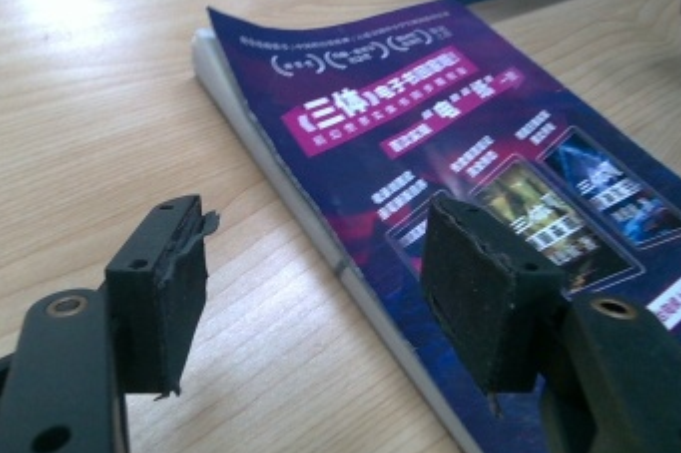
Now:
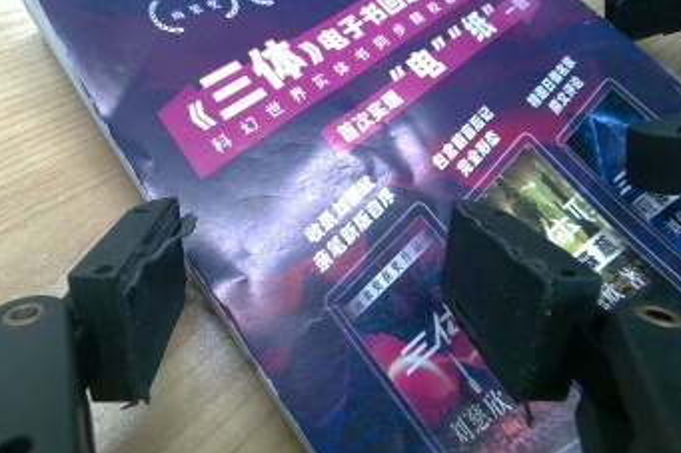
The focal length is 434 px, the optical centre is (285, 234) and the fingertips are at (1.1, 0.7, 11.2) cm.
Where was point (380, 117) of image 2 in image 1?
[416, 139]
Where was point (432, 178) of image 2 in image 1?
[450, 177]
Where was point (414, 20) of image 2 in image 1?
[438, 83]
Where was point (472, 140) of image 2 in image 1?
[478, 156]
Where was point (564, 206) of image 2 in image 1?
[541, 198]
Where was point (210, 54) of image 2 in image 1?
[309, 91]
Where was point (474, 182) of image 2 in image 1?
[478, 180]
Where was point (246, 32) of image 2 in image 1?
[330, 82]
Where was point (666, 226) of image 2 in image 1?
[611, 216]
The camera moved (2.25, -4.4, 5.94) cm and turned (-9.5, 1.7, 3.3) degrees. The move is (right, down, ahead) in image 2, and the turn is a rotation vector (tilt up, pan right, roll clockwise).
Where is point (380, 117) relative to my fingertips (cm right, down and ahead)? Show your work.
In image 1: (416, 139)
Lens distortion: small
With the camera's turn undone = (416, 139) rotated by (9.5, -1.7, -3.3) degrees = (401, 54)
Disparity in y = 54 − 117 = -63 px
Pixels from centre = 54 − 234 = -180 px
Depth = (focal length × move down − pixels from centre × move ahead) / disparity = (434 × (-4.4) − (-180) × 5.94) / (-63) = (-1909.6 − (-1069.2)) / (-63) = -840.4 / (-63) = 13.3 cm
Right of the camera = (x − centre x) × depth / focal length = (380 − 285) × 13.3 / 434 = 2.9 cm
Down from the camera = (y − centre y) × depth / focal length = (117 − 234) × 13.3 / 434 = -3.6 cm
Offset = (right, down, depth) − fingertips = (2.9, -3.6, 13.3) − (1.1, 0.7, 11.2) = (1.8, -4.3, 2.1) cm
Between the fingers? no
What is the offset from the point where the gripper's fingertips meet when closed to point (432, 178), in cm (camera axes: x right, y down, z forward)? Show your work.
In image 1: (450, 177)
Lens distortion: small
With the camera's turn undone = (450, 177) rotated by (9.5, -1.7, -3.3) degrees = (436, 93)
Disparity in y = 93 − 178 = -85 px
Pixels from centre = 93 − 234 = -141 px
Depth = (focal length × move down − pixels from centre × move ahead) / disparity = (434 × (-4.4) − (-141) × 5.94) / (-85) = (-1909.6 − (-837.54)) / (-85) = -1072.06 / (-85) = 12.6 cm
Right of the camera = (x − centre x) × depth / focal length = (432 − 285) × 12.6 / 434 = 4.3 cm
Down from the camera = (y − centre y) × depth / focal length = (178 − 234) × 12.6 / 434 = -1.6 cm
Offset = (right, down, depth) − fingertips = (4.3, -1.6, 12.6) − (1.1, 0.7, 11.2) = (3.2, -2.3, 1.4) cm
Between the fingers? no
